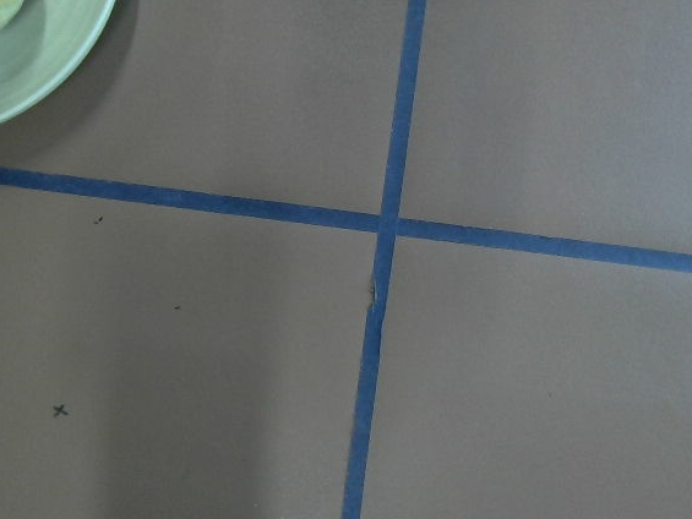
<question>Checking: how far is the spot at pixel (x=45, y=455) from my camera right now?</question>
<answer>31.1 centimetres</answer>
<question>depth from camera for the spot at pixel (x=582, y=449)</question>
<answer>32.4 centimetres</answer>
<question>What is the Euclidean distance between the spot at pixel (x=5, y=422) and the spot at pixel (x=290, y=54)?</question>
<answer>26.0 centimetres</answer>
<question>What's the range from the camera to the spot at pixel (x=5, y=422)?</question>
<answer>31.0 centimetres</answer>
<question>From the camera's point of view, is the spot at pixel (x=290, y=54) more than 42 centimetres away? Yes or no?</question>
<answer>no</answer>
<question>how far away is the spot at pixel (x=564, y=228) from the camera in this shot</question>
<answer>32.4 centimetres</answer>
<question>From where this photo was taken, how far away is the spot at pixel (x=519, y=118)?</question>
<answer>32.3 centimetres</answer>
